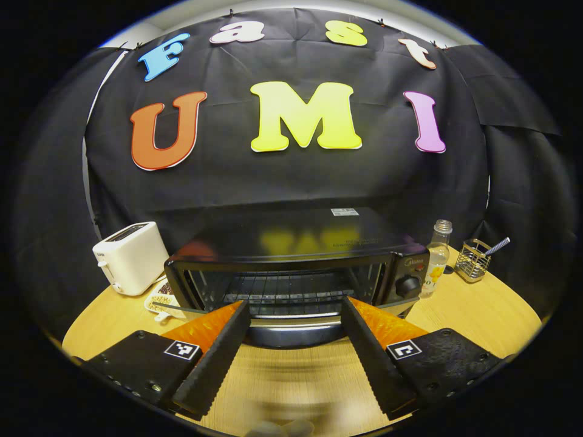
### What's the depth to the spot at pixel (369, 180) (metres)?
0.530

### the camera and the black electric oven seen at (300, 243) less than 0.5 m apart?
yes

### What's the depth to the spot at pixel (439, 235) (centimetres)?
26.8

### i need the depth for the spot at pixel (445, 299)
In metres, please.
0.273

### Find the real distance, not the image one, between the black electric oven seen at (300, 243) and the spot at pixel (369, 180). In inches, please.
16.2

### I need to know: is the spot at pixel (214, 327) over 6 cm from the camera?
yes

